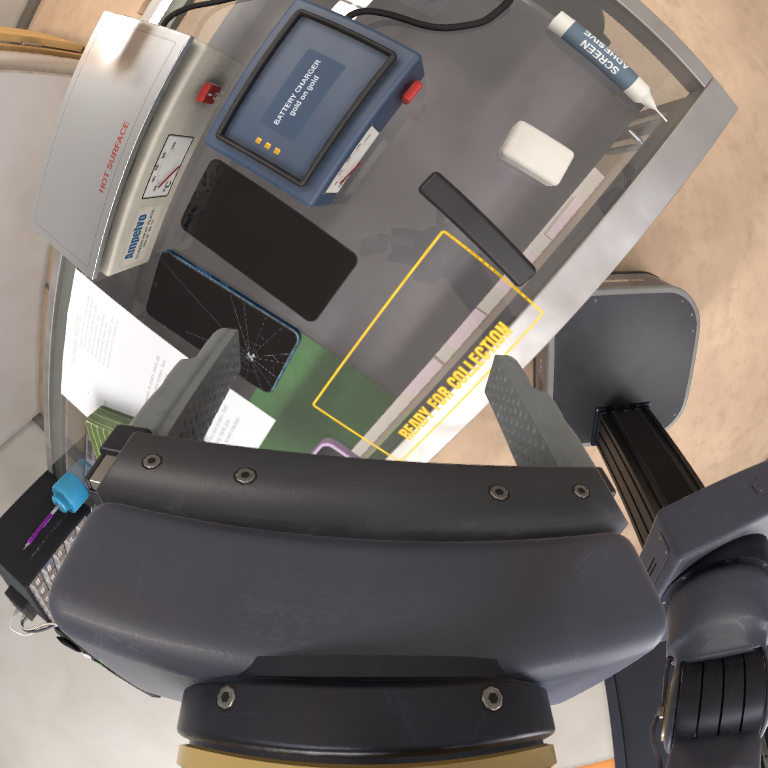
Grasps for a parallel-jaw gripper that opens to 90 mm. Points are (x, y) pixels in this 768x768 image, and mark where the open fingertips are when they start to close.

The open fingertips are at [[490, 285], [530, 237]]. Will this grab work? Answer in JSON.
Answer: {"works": true}

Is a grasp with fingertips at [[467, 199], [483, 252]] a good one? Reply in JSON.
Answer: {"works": false, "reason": "too_narrow"}

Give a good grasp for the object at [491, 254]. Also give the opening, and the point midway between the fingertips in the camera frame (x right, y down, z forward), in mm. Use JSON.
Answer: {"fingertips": [[456, 245], [495, 207]], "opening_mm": 43, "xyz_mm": [68, -118, 263]}

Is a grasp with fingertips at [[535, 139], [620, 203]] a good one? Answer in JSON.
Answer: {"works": false, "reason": "finger_hits_object"}

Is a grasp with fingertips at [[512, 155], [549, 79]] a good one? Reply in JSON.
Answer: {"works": false, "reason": "finger_hits_object"}

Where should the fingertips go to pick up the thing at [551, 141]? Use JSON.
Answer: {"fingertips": [[513, 185], [544, 129]]}

